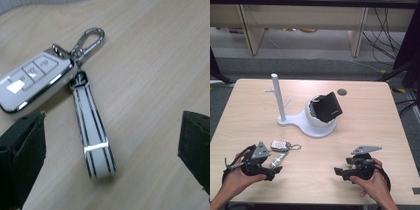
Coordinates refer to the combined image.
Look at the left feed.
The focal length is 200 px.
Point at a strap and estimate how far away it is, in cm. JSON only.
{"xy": [92, 132], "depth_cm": 13.6}
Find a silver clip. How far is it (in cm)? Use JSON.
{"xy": [88, 40], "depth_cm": 19.6}
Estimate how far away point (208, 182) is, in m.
0.075
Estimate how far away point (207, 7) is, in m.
0.211
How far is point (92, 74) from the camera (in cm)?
17.9
